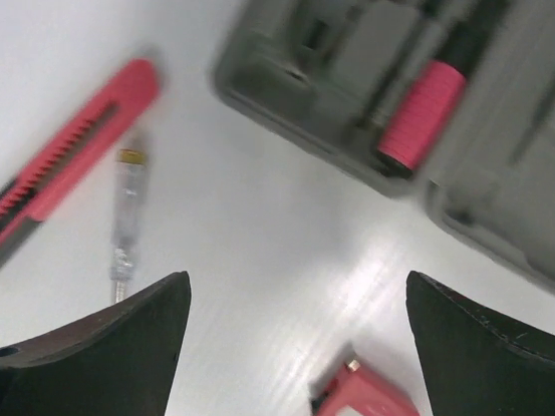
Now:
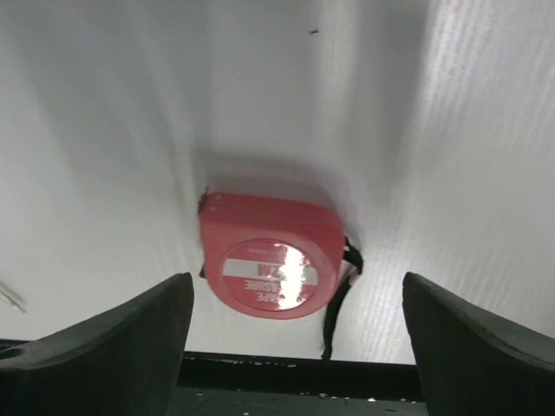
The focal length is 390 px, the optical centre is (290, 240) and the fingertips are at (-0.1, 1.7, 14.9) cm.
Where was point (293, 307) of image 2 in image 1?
out of view
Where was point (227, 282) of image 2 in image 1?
out of view
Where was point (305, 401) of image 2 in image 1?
out of view
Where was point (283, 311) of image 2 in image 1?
out of view
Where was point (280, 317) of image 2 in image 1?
out of view
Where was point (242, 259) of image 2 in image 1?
[356, 410]
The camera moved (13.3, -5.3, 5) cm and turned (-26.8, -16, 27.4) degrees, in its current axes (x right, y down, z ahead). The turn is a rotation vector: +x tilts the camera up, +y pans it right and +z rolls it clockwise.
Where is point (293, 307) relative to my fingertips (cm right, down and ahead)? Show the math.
Same point in image 1: out of view, so can't triangulate
Depth by eye ≈ 17.4 cm
Right of the camera = (x - centre x) * depth / focal length = (293 - 290) * 17.4 / 390 = 0.1 cm
Down from the camera = (y - centre y) * depth / focal length = (307 - 240) * 17.4 / 390 = 3.0 cm
Offset = (right, down, depth) - fingertips = (0.1, 3.0, 17.4) - (-0.1, 1.7, 14.9) = (0.2, 1.3, 2.5) cm
Between the fingers? no
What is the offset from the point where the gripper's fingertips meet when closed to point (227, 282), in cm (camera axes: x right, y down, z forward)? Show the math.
Same point in image 1: out of view, so can't triangulate
Depth by eye ≈ 16.8 cm
Right of the camera = (x - centre x) * depth / focal length = (227 - 290) * 16.8 / 390 = -2.7 cm
Down from the camera = (y - centre y) * depth / focal length = (282 - 240) * 16.8 / 390 = 1.8 cm
Offset = (right, down, depth) - fingertips = (-2.7, 1.8, 16.8) - (-0.1, 1.7, 14.9) = (-2.6, 0.1, 1.9) cm
Between the fingers? maybe
